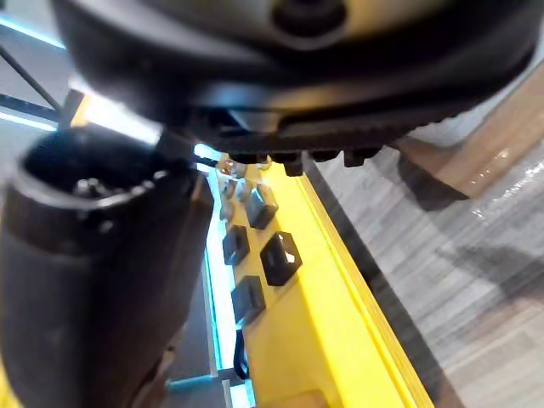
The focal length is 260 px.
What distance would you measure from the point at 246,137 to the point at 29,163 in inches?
1.46

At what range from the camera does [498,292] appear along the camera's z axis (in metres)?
0.523

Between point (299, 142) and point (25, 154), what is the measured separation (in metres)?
0.049

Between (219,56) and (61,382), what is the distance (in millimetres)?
65

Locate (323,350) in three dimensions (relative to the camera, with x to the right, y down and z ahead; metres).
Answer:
(0.102, 0.324, 0.585)

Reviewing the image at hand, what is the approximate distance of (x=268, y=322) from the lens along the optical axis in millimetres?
775

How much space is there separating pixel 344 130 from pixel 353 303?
561mm

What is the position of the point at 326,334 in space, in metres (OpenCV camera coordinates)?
(0.110, 0.288, 0.586)

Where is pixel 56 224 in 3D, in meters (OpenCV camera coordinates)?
(-0.035, 0.003, 0.041)

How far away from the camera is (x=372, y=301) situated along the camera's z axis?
569 mm

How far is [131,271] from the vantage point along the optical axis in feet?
0.160

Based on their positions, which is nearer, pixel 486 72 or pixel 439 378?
pixel 486 72

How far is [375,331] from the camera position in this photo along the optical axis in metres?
0.506

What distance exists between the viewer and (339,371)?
54.2 centimetres

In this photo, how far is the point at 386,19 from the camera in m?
0.037

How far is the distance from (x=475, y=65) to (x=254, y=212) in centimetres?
79.6

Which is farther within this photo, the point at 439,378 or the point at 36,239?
the point at 439,378

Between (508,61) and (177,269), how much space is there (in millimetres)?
73

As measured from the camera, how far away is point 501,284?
523 millimetres

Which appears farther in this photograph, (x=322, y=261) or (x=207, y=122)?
(x=322, y=261)

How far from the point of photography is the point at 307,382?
1.988 feet
